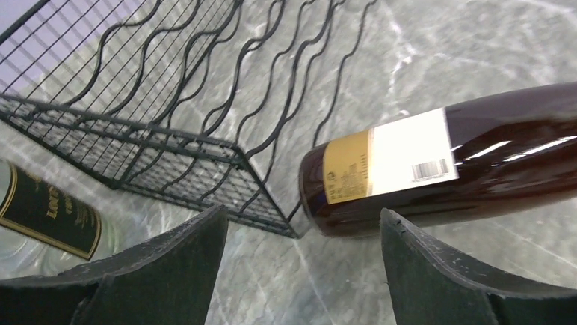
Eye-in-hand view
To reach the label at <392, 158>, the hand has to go right.
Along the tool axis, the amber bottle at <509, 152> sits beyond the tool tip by 3.7 centimetres.
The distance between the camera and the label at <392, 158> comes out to 19.6 centimetres.
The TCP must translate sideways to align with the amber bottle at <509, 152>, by 10.7 centimetres to the right.
